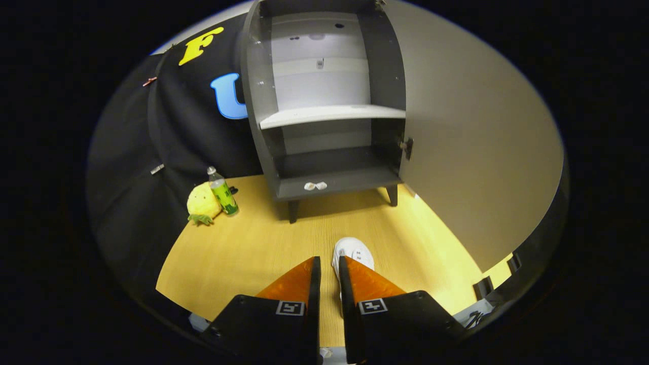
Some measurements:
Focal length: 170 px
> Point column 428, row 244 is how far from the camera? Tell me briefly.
Maybe 35.0 cm.
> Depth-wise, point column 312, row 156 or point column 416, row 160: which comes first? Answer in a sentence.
The nearer one is point column 416, row 160.
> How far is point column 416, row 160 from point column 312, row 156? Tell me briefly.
~34.7 cm
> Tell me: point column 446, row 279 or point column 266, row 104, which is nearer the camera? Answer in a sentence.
I'd say point column 446, row 279.
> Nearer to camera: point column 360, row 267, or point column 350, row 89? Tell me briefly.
point column 360, row 267
